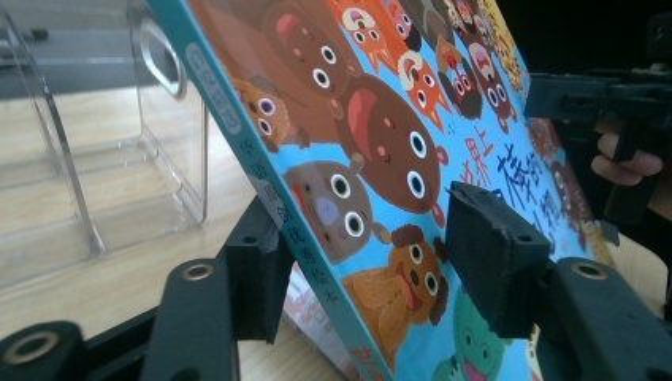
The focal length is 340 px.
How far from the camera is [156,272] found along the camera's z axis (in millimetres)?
247

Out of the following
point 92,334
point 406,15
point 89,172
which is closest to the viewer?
point 406,15

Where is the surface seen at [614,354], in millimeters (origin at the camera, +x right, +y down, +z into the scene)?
(37, 22, 45)

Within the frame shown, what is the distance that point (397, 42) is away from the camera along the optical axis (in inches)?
5.18

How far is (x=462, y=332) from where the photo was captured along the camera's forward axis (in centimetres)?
11.5

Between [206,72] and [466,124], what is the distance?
126 millimetres

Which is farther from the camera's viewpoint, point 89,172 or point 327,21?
point 89,172

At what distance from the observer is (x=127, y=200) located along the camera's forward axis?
11.49 inches

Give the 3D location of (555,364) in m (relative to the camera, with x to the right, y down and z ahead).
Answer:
(0.040, 0.031, 0.061)

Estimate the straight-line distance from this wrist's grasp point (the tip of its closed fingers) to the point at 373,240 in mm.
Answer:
29

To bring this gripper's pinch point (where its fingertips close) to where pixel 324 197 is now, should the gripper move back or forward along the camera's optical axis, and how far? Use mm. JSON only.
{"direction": "back", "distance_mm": 21}

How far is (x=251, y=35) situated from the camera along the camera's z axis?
0.298 ft

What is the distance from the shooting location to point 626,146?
21.2 centimetres

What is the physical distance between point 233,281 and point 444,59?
149mm

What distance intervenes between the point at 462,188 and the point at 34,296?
26.3 centimetres

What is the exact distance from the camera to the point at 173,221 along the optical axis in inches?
11.17

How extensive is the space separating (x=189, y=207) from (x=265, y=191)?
248 mm

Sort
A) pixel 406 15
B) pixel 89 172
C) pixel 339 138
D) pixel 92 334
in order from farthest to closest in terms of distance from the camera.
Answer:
1. pixel 89 172
2. pixel 92 334
3. pixel 406 15
4. pixel 339 138

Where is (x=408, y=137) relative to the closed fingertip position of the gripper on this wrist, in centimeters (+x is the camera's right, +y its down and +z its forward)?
(1.3, -2.4, -0.2)

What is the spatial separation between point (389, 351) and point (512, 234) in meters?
0.046

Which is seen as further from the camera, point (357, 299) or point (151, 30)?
point (151, 30)

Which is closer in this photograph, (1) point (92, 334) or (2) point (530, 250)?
(2) point (530, 250)

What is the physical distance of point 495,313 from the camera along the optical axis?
0.073 meters

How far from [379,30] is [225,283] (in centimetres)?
10.1

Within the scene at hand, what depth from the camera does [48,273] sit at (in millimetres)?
226

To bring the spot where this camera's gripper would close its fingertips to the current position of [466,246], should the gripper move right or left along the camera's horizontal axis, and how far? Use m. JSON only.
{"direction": "right", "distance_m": 0.023}

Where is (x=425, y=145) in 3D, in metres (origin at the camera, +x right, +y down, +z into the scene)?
(0.031, -0.016, 0.120)
